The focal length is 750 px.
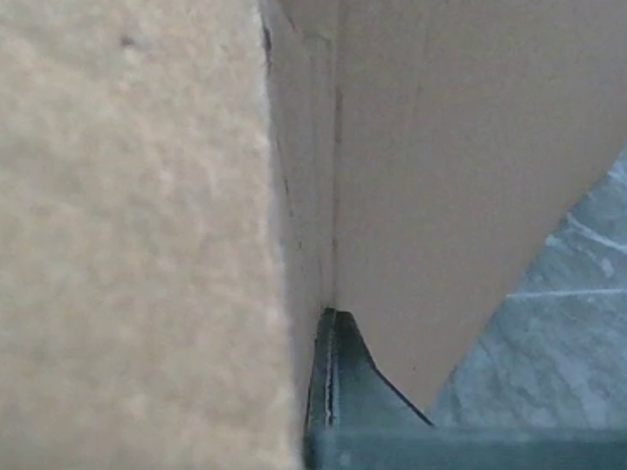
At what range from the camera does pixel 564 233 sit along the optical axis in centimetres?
35.9

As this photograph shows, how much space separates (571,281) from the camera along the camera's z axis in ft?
1.148

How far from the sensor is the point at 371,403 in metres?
0.093

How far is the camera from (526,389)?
0.333m

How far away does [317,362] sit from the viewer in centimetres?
11.1

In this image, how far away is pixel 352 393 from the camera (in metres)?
0.097

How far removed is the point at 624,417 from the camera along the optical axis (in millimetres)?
325

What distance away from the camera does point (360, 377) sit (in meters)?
0.104

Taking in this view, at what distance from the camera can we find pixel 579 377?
0.333 m
